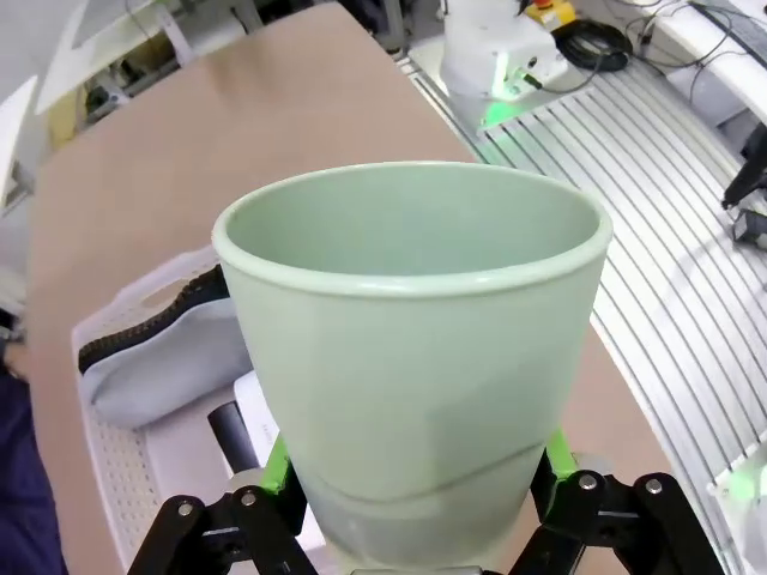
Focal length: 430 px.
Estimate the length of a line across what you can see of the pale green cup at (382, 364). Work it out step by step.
Real span ~ 6.8 cm
Edge pixels: (254, 364), (577, 364)
Span in the image = 577 - 254 = 323 px
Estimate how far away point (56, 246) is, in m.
0.504
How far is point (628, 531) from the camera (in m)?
0.083
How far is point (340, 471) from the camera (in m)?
0.090
